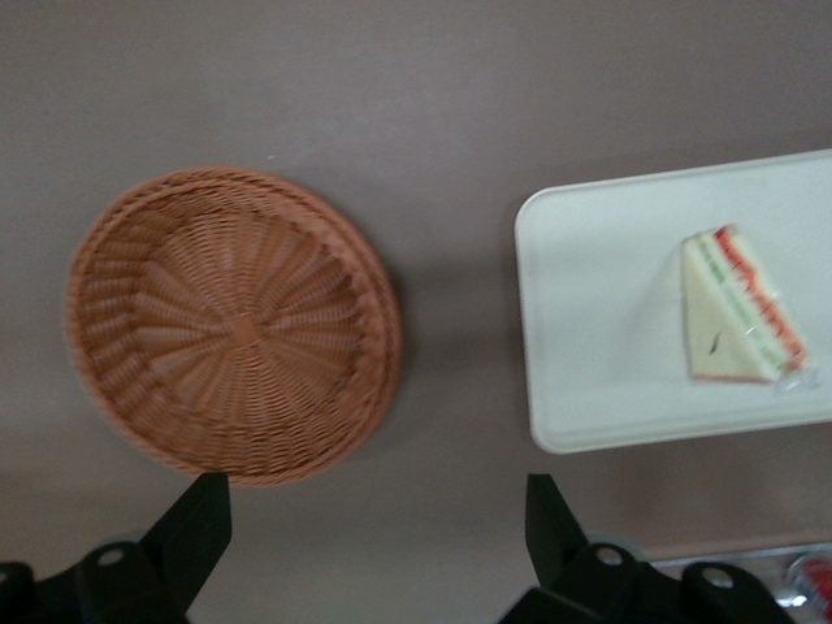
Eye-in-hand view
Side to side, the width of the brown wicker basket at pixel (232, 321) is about 28.7 cm.
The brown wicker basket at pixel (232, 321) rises 5.9 cm from the table.
